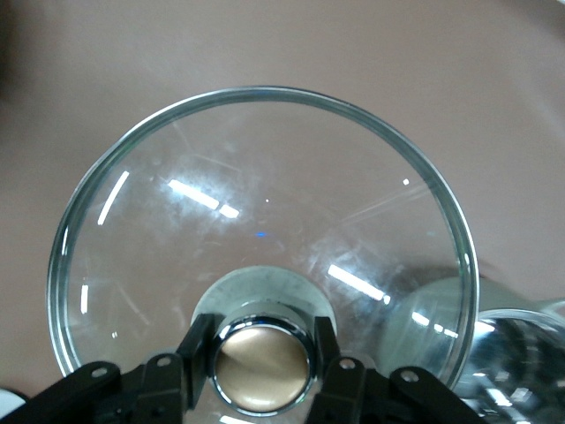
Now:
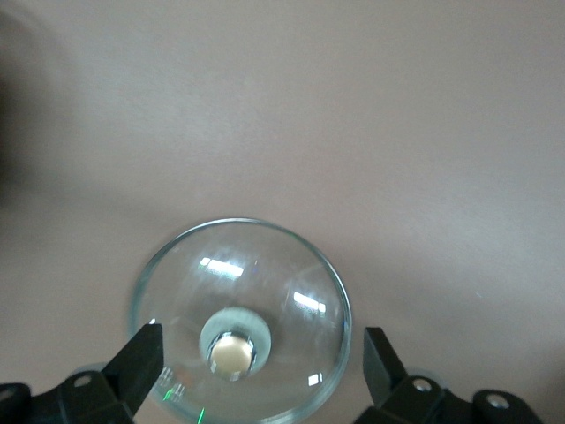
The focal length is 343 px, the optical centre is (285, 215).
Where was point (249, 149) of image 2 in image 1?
[179, 79]
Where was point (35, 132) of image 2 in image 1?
[31, 48]
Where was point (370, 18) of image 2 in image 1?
out of view
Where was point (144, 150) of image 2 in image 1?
[106, 71]
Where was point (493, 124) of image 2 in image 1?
[355, 81]
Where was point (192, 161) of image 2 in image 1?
[139, 82]
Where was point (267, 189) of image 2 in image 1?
hidden
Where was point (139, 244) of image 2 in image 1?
[97, 138]
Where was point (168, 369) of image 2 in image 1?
[109, 230]
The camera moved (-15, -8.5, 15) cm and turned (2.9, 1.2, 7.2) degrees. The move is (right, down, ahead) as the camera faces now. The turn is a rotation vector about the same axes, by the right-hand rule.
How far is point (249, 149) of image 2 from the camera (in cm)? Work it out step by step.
Match in image 1: (179, 79)
Lens distortion: small
Without the rotation = (179, 79) rotated by (-2.9, -1.2, -7.2) degrees = (158, 112)
Disparity in x = 158 - 249 = -91 px
Pixels from centre = 158 - 285 = -127 px
Depth = (focal length * move right - pixels from centre * move ahead) / disparity = (343 * (-15) - (-127) * 15) / (-91) = (-5145 - (-1905)) / (-91) = -3240 / (-91) = 35.6 cm
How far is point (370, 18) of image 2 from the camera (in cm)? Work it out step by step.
Match in image 1: out of view, so can't triangulate
Depth: about 34.2 cm
